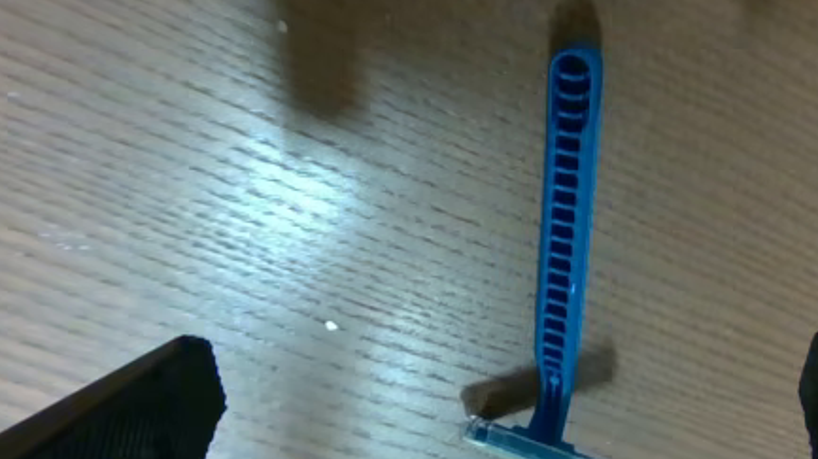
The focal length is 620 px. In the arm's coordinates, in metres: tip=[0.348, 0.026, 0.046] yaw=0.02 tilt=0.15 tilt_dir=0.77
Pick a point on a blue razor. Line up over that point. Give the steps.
Blue razor: at (531, 446)
Spot straight below the gripper: (472, 205)
Offset right in the image ≈ 0.016 m
Offset up in the image ≈ -0.067 m
Image right, in the arm's axes = (cos(yaw), sin(yaw)) = (cos(0.02), sin(0.02)) = (1.000, 0.020)
Image up, in the arm's axes = (-sin(yaw), cos(yaw)) = (-0.020, 1.000)
Move = offset right × image right + offset up × image up = 0.016 × (1.000, 0.020) + (-0.067) × (-0.020, 1.000) = (0.017, -0.067) m
New position = tip + move = (0.348, 0.026) + (0.017, -0.067) = (0.365, -0.041) m
Distance to move = √(0.017² + (-0.067)²) = 0.069 m
Lined up already (within 0.02 m)? 0.069 ≥ 0.02, so no
